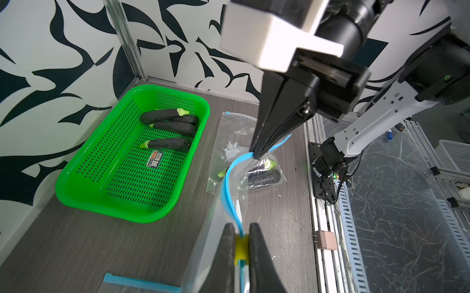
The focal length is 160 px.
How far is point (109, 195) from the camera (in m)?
0.44
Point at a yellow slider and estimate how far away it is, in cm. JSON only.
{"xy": [241, 247], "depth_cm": 8.2}
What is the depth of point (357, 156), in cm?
44.6
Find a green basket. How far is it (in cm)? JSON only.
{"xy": [76, 182], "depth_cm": 37.4}
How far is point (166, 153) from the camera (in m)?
0.52
